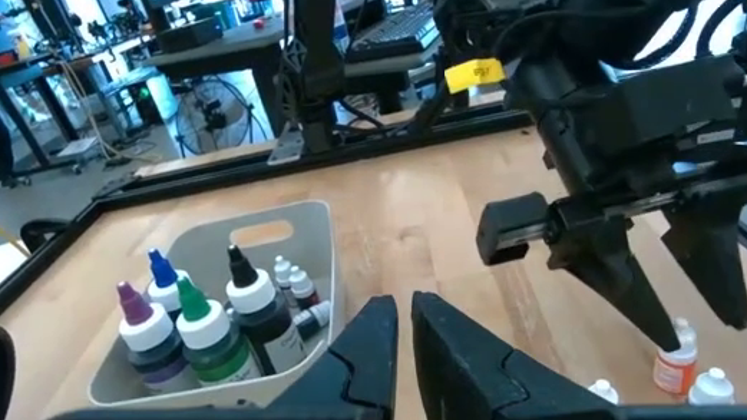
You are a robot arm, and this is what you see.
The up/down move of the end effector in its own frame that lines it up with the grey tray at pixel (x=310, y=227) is 8.5 centimetres down.
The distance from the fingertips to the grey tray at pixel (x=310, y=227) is 30.3 centimetres.
